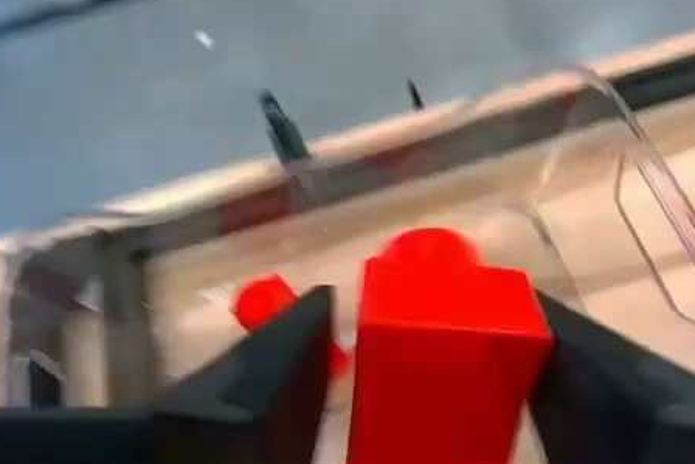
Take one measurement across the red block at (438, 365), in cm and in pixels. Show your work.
Physical size ≈ 3.0 cm
Edges: (354, 359), (538, 374)
Size in pixels = √((538 − 354)² + (374 − 359)²) = 185 px
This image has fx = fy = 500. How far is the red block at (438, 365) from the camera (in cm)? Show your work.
Distance = focal length × physical size / size in pixels = 500 × 3.0 / 185 = 8.1 cm
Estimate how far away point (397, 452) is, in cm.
8.8
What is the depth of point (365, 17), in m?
1.459
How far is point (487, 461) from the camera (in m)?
0.089
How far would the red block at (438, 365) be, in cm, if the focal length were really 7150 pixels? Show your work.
Distance = focal length × physical size / size in pixels = 7150 × 3.0 / 185 = 115.9 cm
